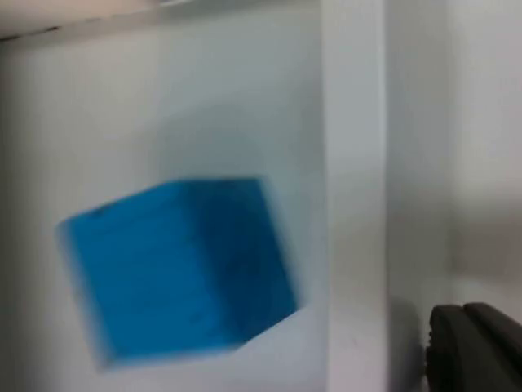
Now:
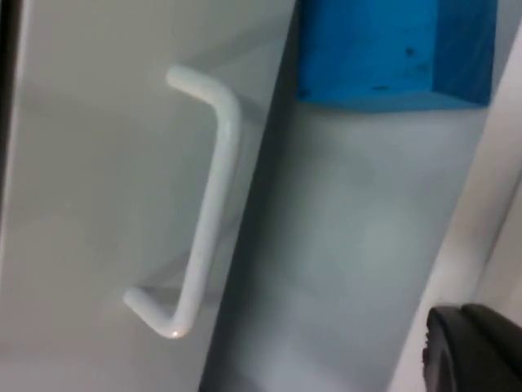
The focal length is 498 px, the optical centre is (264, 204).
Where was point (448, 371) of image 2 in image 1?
on the gripper
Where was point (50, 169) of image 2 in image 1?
out of view
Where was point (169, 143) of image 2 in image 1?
out of view
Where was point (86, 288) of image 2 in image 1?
out of view
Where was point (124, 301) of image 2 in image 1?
out of view
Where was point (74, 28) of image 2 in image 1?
out of view
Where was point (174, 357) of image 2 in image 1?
out of view
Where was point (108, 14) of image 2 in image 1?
out of view
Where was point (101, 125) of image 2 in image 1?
out of view
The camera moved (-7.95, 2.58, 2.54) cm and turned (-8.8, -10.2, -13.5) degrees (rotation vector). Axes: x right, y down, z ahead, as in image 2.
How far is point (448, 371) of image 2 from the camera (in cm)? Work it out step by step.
In image 1: it moves with the camera, so can't triangulate
Depth by eye ≈ 10.1 cm
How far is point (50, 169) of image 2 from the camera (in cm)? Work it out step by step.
In image 1: out of view, so can't triangulate
Depth by eye ≈ 12.4 cm
